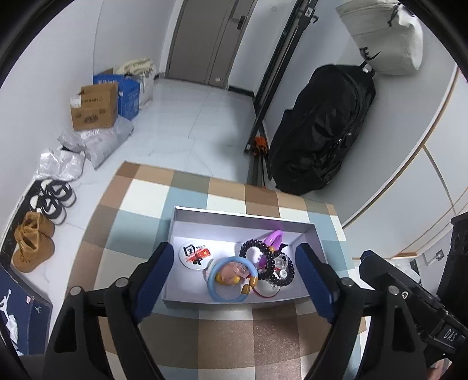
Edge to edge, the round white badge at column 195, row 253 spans 3.8 centimeters.
